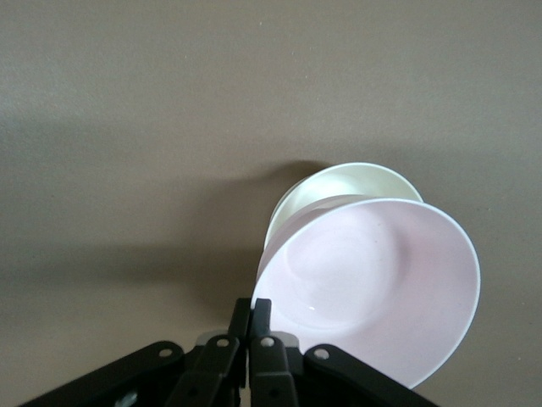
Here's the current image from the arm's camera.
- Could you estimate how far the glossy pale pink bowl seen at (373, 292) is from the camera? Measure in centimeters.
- About 20.7 cm
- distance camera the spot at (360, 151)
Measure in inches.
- About 9.7 in
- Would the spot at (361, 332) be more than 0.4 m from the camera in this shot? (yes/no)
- No
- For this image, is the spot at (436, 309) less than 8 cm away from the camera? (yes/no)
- No
